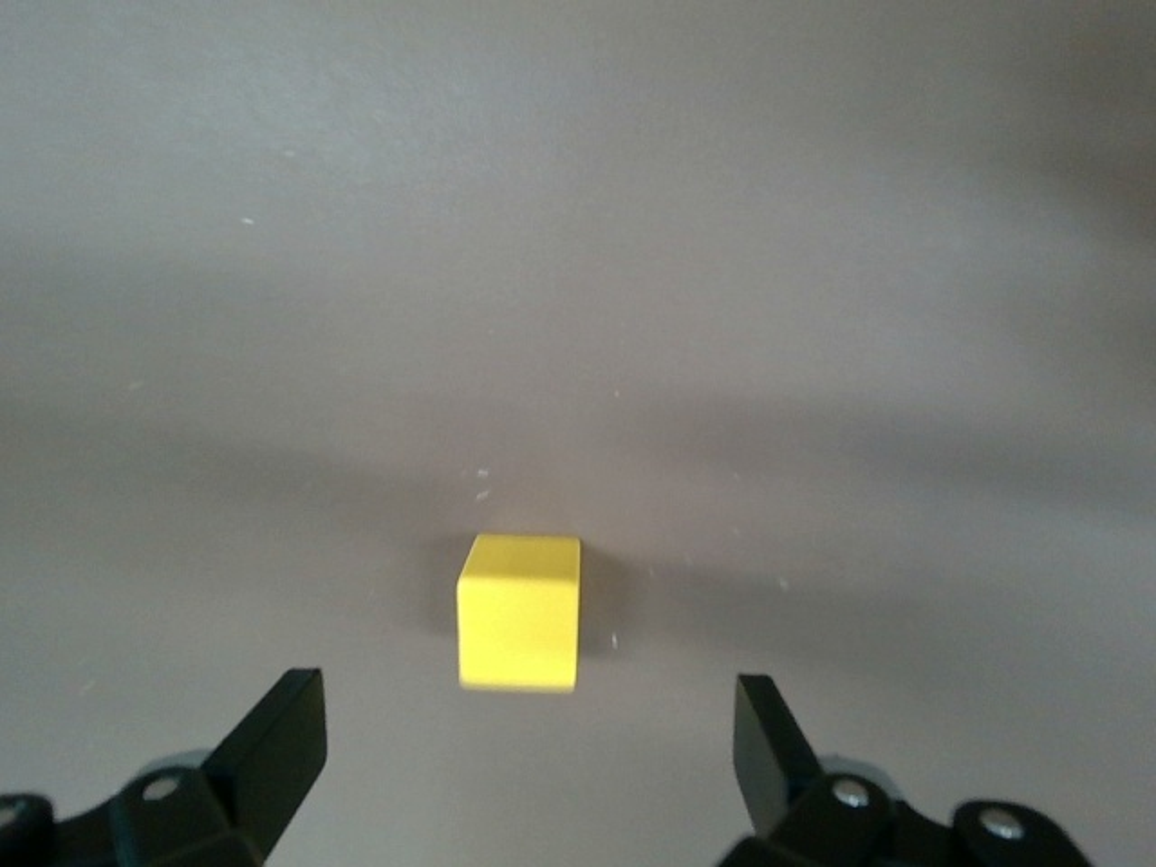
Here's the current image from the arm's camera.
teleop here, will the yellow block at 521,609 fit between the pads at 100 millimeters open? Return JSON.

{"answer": true}

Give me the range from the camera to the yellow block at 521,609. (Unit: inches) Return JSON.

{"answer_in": 11.2}

